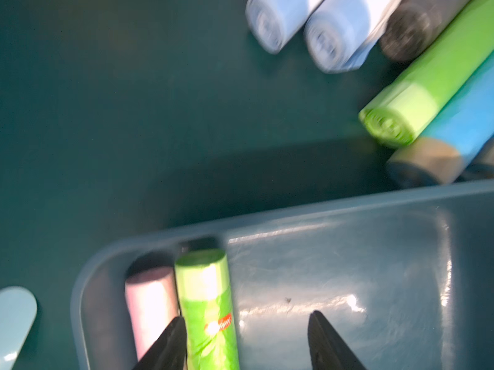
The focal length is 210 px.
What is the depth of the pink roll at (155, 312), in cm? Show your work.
Real size ≈ 4.2 cm
Edge pixels: (130, 316), (178, 309)
Size in pixels = √((178 − 130)² + (316 − 309)²) = 49 px
Depth = focal length × real size ÷ size in pixels = 210 × 4.2 ÷ 49 = 18.0 cm
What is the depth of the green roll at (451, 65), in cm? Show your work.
Real size ≈ 3.9 cm
Edge pixels: (432, 45), (466, 80)
Size in pixels = √((466 − 432)² + (80 − 45)²) = 49 px
Depth = focal length × real size ÷ size in pixels = 210 × 3.9 ÷ 49 = 16.7 cm
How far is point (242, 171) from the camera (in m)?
0.21
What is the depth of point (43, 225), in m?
0.21
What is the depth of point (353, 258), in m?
0.22
